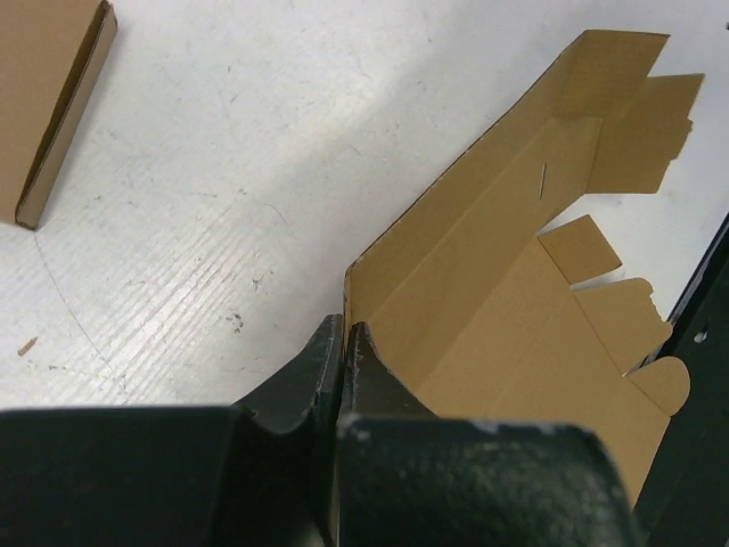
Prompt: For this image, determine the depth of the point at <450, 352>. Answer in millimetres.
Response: 282 mm

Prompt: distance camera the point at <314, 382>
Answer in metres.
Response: 0.090 m

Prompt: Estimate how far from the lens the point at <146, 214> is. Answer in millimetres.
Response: 263 mm

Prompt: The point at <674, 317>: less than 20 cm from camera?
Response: no

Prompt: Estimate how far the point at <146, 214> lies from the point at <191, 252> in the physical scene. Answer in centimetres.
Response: 3.4 cm

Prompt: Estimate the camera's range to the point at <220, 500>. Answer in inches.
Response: 1.4 in

